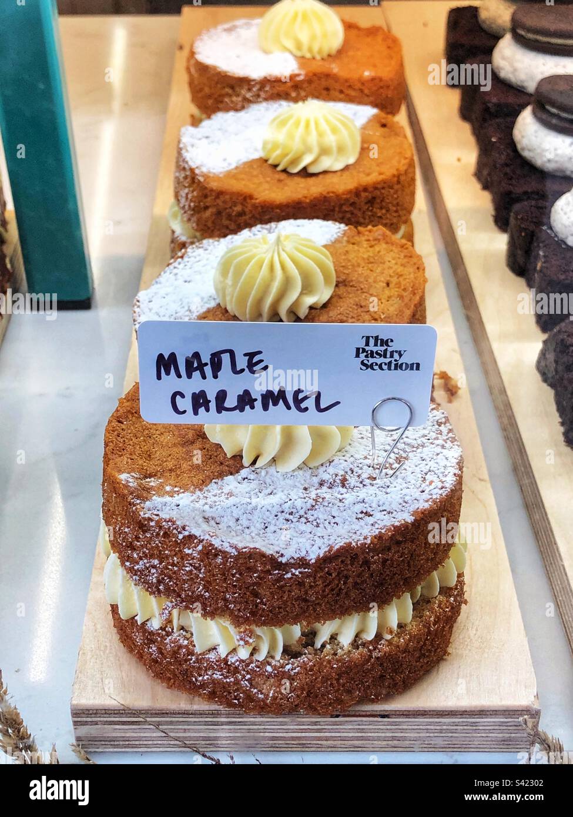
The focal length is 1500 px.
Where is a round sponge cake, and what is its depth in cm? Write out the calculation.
Position in the image: (275, 521)
Opposite edges: (103, 513), (456, 521)
Size in pixels = √((456 - 103)² + (521 - 513)²) = 353 px
Physical size ≈ 10.1 cm
Distance = focal length × physical size / size in pixels = 1500 × 10.1 / 353 = 42.9 cm
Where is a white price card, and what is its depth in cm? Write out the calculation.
Position in the image: (284, 372)
Opposite edges: (140, 372), (432, 374)
Size in pixels = √((432 - 140)² + (374 - 372)²) = 292 px
Physical size ≈ 8.3 cm
Distance = focal length × physical size / size in pixels = 1500 × 8.3 / 292 = 42.6 cm
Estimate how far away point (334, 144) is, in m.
0.61
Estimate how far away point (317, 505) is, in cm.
43.3
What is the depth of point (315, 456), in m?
0.45
